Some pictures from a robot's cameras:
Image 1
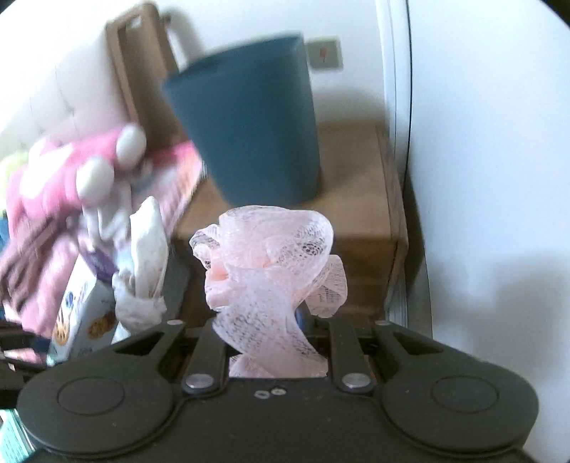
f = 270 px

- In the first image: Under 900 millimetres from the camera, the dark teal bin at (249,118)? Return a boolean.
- true
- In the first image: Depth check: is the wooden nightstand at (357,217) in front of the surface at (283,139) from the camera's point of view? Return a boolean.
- false
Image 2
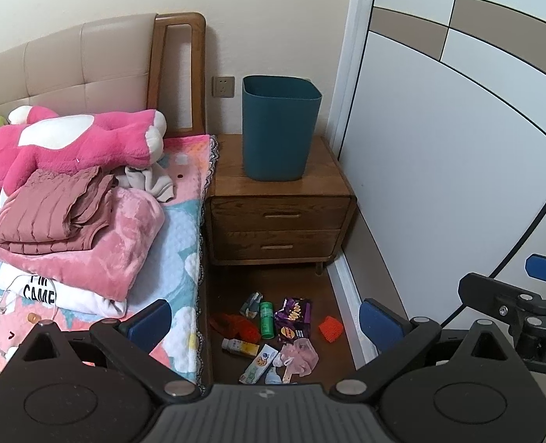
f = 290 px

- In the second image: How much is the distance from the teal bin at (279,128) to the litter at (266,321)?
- 668 millimetres
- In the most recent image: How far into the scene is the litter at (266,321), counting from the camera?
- 1036 millimetres
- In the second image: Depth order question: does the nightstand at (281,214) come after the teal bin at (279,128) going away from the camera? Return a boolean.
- true
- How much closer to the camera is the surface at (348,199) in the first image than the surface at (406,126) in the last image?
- 219 millimetres
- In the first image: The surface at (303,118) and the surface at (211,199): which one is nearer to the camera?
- the surface at (303,118)
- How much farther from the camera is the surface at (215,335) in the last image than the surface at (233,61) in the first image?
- 549 millimetres
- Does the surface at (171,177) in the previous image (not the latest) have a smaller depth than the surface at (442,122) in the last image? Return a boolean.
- false
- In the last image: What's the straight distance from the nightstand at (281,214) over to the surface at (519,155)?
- 730 millimetres
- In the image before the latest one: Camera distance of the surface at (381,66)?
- 532 millimetres
